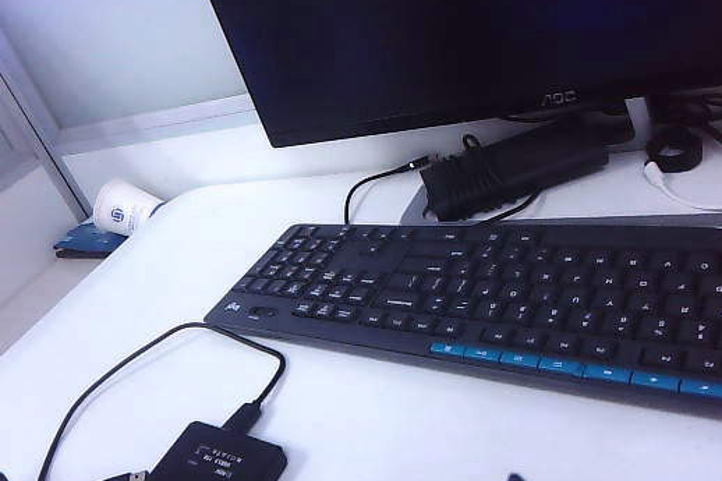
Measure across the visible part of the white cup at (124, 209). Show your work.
Actual size ≈ 6.6 cm
Opposite edges: (114, 232), (136, 187)
Apparent size = sqrt((136 - 114)^2 + (232 - 187)^2) = 50 px
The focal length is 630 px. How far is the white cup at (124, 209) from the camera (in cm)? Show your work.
Depth = focal length * actual size / apparent size = 630 * 6.6 / 50 = 83.2 cm
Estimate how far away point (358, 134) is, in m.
0.567
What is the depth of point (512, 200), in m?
0.536
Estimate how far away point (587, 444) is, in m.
0.327
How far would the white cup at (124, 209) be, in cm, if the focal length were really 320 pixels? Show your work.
Depth = focal length * actual size / apparent size = 320 * 6.6 / 50 = 42.2 cm
